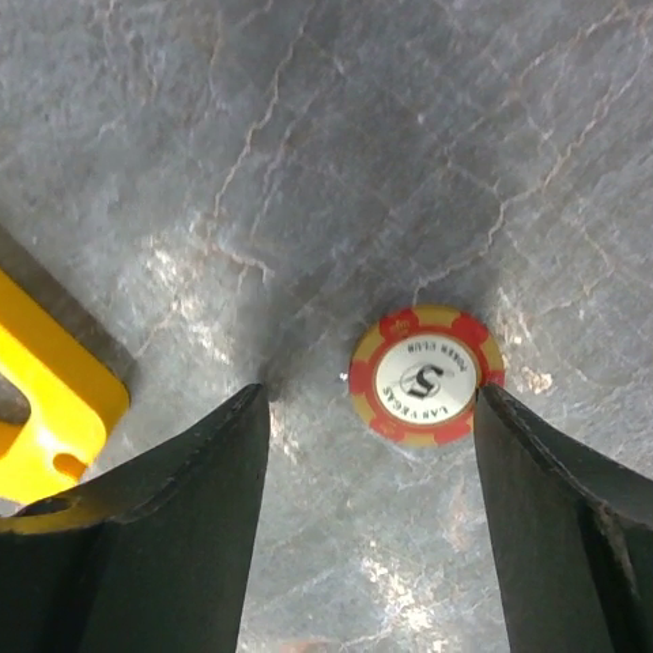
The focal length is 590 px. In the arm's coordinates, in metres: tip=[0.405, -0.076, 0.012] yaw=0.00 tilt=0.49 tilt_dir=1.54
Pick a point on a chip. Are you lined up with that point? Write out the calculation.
Chip: pixel (425, 359)
Where the gripper would land: (370, 391)
Offset right in the image ≈ 0.014 m
Offset up in the image ≈ 0.009 m
Image right, in the arm's axes = (cos(yaw), sin(yaw)) = (cos(0.00), sin(0.00)) = (1.000, 0.000)
Image up, in the arm's axes = (-sin(yaw), cos(yaw)) = (0.000, 1.000)
Move = offset right · image right + offset up · image up = 0.014 · (1.000, 0.000) + 0.009 · (0.000, 1.000) = (0.014, 0.009) m
Goal = tip + move = (0.405, -0.076) + (0.014, 0.009) = (0.419, -0.067) m
Distance to move = √(0.014² + 0.009²) = 0.017 m
Lined up (within 0.02 m)? 0.017 < 0.02, so yes
